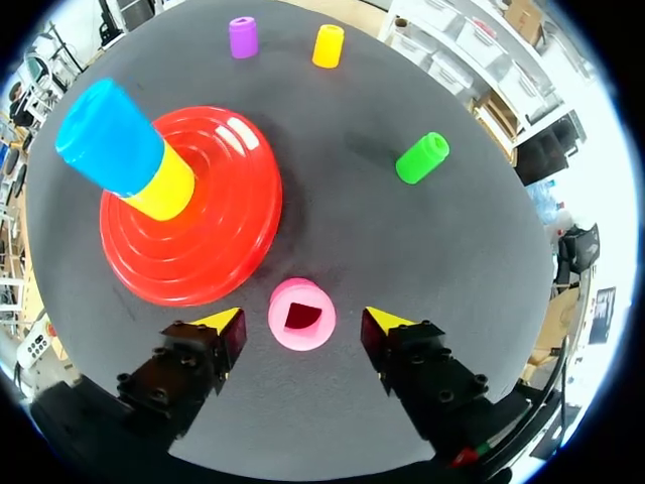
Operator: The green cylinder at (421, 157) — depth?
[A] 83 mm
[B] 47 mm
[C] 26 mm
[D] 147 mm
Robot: D
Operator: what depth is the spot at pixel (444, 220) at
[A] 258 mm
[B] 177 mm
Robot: B
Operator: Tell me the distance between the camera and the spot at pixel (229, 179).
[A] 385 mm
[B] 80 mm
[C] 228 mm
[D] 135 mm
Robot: D
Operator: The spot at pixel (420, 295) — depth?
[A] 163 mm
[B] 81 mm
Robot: A
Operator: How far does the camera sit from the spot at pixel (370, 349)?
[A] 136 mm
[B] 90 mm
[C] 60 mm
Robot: B
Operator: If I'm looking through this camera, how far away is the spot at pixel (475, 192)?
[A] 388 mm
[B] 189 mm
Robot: B
